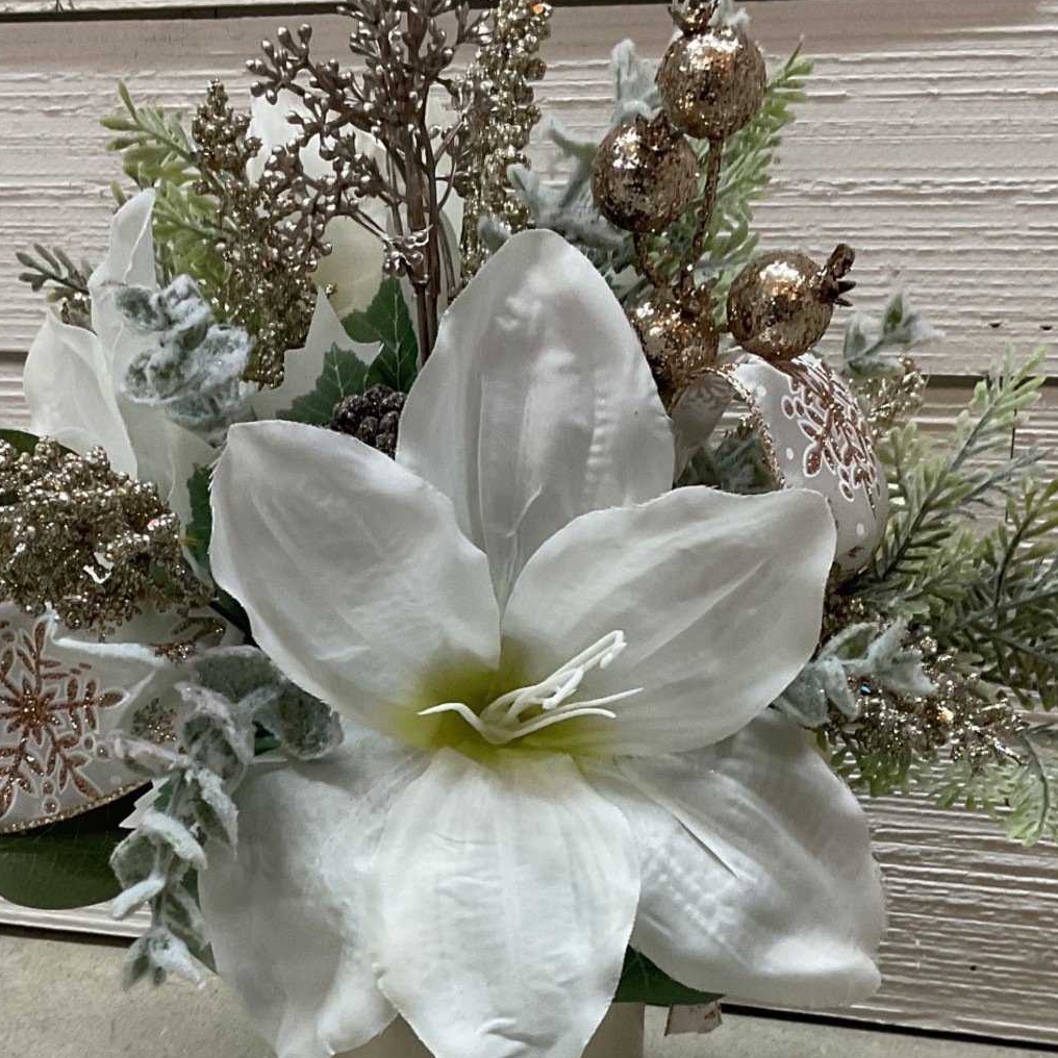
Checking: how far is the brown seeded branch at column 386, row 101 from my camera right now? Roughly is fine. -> 546 mm
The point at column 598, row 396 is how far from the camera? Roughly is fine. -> 555 mm
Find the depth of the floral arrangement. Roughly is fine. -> 547 mm
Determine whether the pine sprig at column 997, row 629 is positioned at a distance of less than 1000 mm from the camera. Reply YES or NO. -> YES
